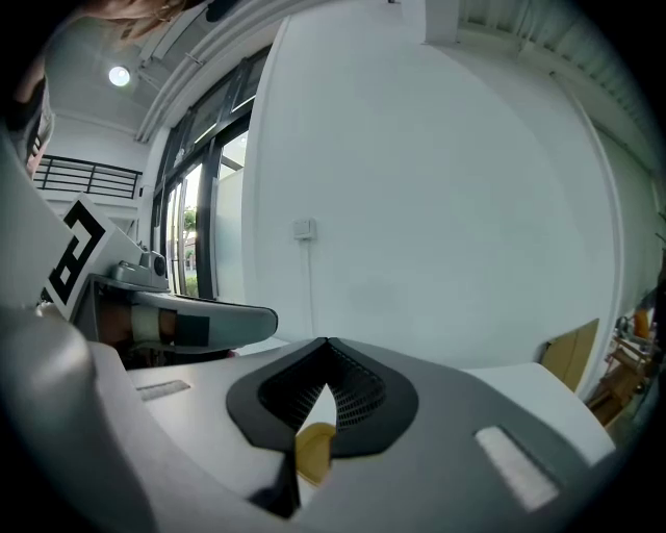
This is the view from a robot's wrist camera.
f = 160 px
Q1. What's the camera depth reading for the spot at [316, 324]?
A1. Close to 64.0 cm.

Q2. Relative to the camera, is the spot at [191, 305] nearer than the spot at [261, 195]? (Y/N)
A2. Y

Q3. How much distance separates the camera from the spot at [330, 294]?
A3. It's about 61.4 cm away.

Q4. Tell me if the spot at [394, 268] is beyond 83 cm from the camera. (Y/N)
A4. N

